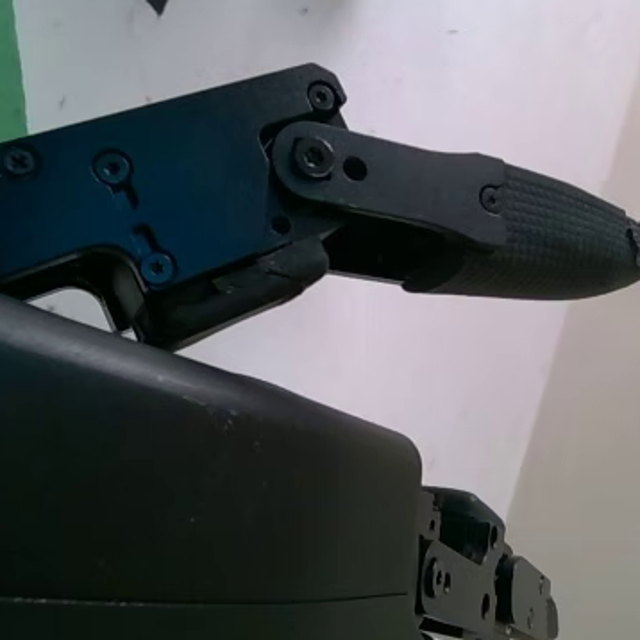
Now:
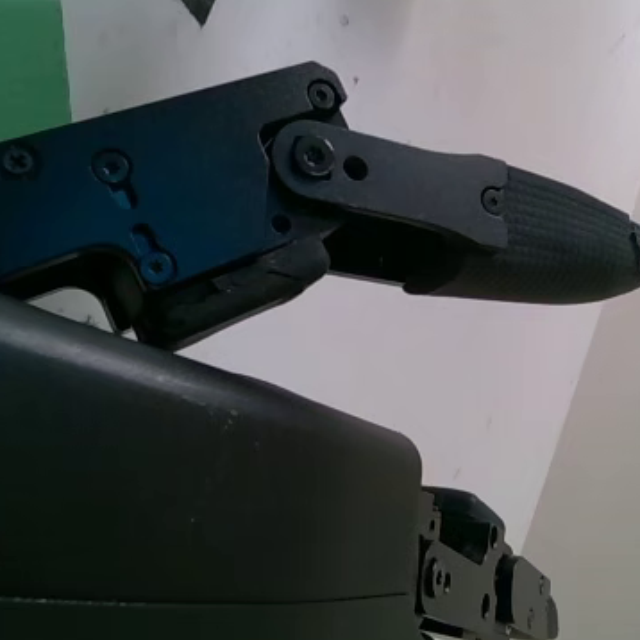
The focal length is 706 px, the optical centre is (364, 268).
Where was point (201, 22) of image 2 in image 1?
[158, 10]
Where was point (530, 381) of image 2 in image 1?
[503, 371]
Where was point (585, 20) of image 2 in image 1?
[546, 11]
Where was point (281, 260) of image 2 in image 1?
on the gripper
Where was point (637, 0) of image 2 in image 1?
out of view
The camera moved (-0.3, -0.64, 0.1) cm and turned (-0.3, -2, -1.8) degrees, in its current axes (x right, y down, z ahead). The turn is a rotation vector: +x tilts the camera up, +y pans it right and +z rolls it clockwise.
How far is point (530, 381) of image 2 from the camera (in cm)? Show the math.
In image 1: (503, 371)
Lens distortion: small
Without the rotation = (503, 371) rotated by (0.3, 2, 1.8) degrees = (525, 373)
Shift in y = 373 - 381 = -8 px, too small to triangulate
Estimated depth ~ 55.8 cm
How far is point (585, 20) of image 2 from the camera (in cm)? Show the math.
In image 1: (546, 11)
Lens distortion: small
Without the rotation = (546, 11) rotated by (0.3, 2, 1.8) degrees = (581, 11)
Shift in y = 11 - 20 = -9 px, too small to triangulate
Estimated depth ~ 49.3 cm
